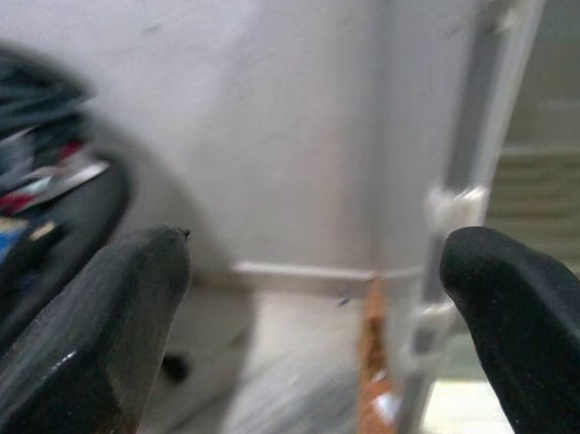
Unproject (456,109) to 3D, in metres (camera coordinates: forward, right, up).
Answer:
(0.246, 0.100, 0.065)

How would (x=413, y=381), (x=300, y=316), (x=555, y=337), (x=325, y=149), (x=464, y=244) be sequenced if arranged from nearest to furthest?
(x=555, y=337) → (x=464, y=244) → (x=413, y=381) → (x=325, y=149) → (x=300, y=316)

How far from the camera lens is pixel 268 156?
82.7 cm

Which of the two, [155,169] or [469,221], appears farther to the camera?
[155,169]

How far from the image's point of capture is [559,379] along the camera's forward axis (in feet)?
0.204

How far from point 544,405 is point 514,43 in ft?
0.675

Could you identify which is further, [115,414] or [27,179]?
[27,179]

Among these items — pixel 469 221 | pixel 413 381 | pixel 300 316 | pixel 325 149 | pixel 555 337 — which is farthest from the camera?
pixel 300 316

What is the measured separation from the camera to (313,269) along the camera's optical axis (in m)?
0.986

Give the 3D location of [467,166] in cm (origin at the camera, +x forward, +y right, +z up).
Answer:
(26.6, 11.5, 3.3)

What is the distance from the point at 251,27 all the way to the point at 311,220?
15.94 inches

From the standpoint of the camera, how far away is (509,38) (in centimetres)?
21.1

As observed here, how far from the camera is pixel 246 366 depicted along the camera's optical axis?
0.902m

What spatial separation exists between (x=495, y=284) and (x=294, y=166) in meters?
0.761

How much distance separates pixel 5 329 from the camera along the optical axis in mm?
497

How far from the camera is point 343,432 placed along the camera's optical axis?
0.795 metres

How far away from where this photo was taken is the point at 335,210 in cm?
87.5

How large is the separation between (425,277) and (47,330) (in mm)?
318

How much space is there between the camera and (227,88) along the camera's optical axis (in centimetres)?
74.6

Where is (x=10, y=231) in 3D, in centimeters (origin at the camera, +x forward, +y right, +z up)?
(53.4, -36.4, -1.8)

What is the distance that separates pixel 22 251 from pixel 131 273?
0.562 m

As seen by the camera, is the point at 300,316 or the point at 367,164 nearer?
the point at 367,164

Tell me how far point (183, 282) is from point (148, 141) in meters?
0.806
